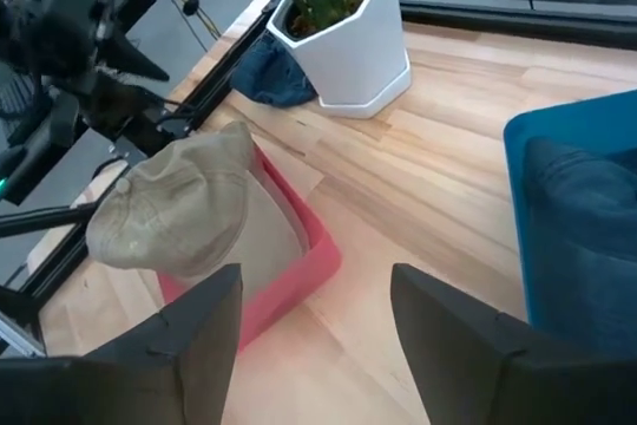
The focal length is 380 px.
the white hexagonal pot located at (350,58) sideways distance from gripper	right: 6.1cm
left or right from the fingertips to the tan hat	left
forward distance from the fingertips along the tool axis to the shallow pink tray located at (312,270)	23.6cm
